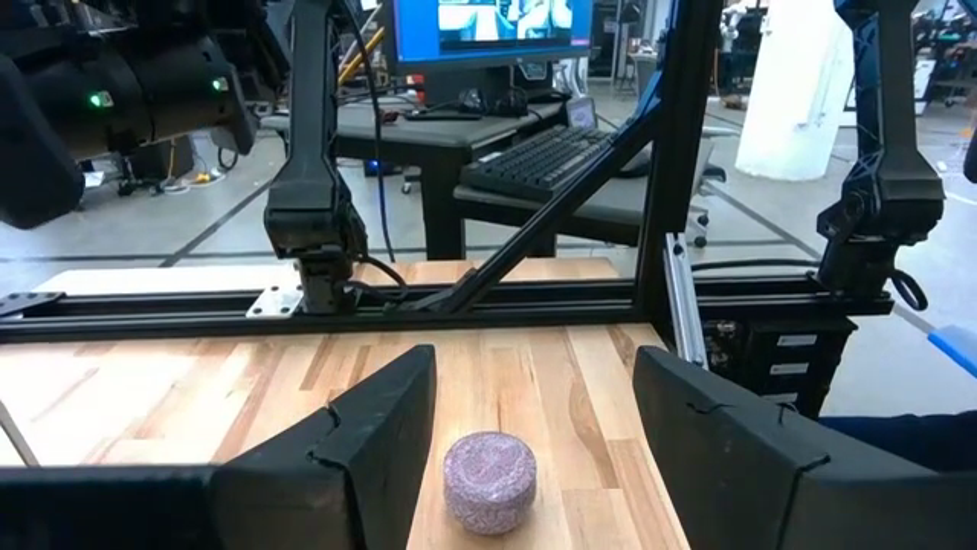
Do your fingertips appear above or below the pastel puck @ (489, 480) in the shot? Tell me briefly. In the shot, the fingertips are above the pastel puck @ (489, 480).
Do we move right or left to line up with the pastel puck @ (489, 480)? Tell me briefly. I'd say left.
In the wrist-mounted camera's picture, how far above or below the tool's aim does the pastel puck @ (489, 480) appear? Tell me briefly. 16.9 cm down in the tool frame.
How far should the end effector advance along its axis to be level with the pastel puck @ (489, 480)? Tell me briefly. Around 15.2 cm forward.
